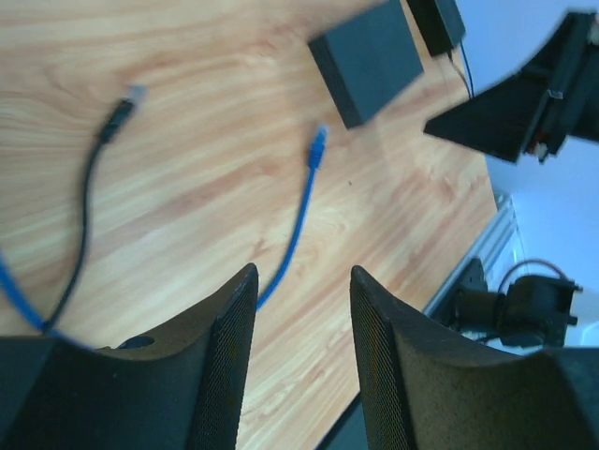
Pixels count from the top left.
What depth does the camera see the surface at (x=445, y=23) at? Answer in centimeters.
49.4 cm

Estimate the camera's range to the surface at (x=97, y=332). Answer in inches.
9.1 in

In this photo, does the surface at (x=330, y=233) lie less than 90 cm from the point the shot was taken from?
yep

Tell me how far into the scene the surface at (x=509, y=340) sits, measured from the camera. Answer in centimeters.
46.0 cm

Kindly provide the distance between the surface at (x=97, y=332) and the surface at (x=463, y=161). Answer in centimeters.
56.5 cm

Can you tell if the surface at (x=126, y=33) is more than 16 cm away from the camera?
yep

